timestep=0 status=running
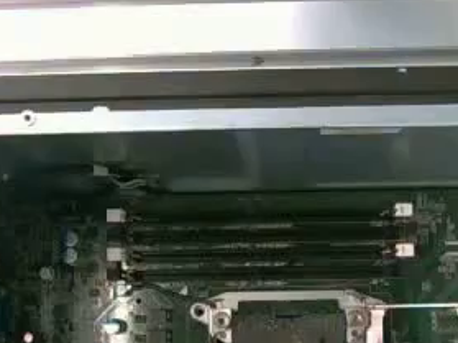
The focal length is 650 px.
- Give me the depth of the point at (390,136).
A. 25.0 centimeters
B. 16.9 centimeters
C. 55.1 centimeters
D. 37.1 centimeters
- A.
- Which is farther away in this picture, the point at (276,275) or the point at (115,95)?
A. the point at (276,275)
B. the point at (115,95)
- A.
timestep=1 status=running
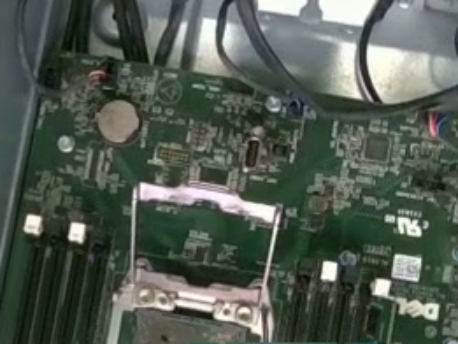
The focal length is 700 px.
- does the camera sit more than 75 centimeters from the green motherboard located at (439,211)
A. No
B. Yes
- A.
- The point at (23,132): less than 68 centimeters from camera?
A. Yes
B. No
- A.
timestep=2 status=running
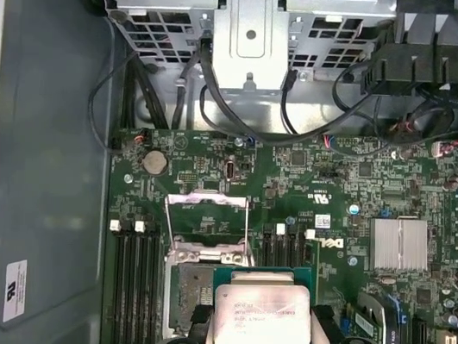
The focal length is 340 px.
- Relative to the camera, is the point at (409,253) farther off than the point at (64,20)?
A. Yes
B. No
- A.
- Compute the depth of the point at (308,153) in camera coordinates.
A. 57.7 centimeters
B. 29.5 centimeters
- B.
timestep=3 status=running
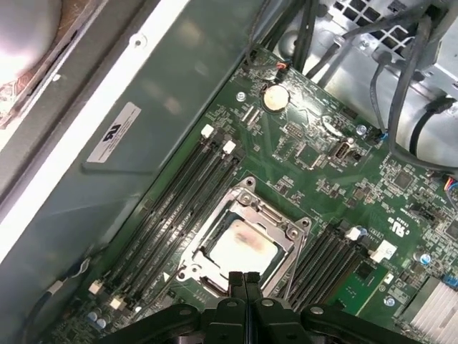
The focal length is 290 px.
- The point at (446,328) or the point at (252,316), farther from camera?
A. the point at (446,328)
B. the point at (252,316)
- A.
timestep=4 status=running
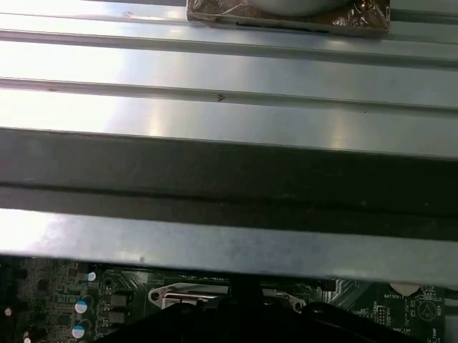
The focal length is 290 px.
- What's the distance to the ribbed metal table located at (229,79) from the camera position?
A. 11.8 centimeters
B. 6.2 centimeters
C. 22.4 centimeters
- C.
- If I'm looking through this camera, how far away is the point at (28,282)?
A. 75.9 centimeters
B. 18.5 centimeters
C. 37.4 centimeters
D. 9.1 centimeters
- B.
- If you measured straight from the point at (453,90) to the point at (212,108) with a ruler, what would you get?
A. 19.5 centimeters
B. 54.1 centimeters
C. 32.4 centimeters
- A.
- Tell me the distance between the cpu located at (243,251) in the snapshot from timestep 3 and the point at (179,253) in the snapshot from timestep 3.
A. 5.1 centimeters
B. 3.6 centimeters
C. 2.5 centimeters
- A.
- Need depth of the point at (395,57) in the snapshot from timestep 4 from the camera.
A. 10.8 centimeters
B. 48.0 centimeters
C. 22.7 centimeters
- C.
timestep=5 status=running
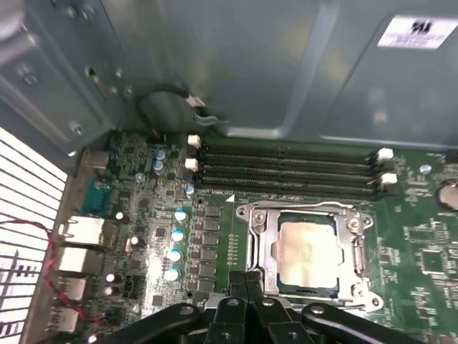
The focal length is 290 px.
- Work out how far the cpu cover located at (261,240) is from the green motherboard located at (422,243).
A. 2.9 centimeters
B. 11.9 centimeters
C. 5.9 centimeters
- B.
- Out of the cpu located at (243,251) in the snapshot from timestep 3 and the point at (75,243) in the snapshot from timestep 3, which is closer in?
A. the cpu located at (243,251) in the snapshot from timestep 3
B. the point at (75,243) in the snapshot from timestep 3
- B.
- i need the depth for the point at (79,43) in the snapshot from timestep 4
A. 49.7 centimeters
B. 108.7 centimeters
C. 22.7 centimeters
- C.
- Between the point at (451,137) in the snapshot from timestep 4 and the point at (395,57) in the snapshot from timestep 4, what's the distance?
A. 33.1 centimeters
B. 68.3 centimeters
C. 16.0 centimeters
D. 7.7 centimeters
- D.
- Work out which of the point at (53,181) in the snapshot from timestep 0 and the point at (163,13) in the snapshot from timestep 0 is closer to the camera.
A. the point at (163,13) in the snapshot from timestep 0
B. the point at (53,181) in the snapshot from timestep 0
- B.
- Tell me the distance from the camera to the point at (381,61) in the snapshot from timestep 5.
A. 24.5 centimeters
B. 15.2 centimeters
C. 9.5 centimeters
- B.
